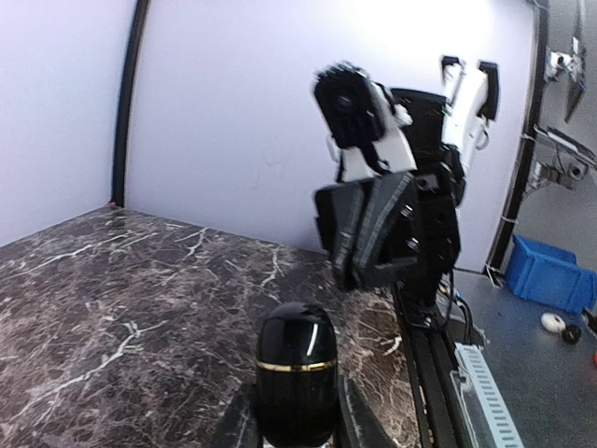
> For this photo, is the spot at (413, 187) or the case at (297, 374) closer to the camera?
The spot at (413, 187) and the case at (297, 374) differ in depth, and the closer of them is the case at (297, 374).
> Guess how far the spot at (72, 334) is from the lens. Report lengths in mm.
The spot at (72, 334) is at a depth of 300 mm.
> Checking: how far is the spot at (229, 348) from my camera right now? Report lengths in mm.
The distance between the lens and the spot at (229, 348) is 351 mm.
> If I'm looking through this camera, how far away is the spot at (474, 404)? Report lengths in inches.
The spot at (474, 404) appears at a camera distance of 11.4 in.
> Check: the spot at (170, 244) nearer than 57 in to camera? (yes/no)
yes
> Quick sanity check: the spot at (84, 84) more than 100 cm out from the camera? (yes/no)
no
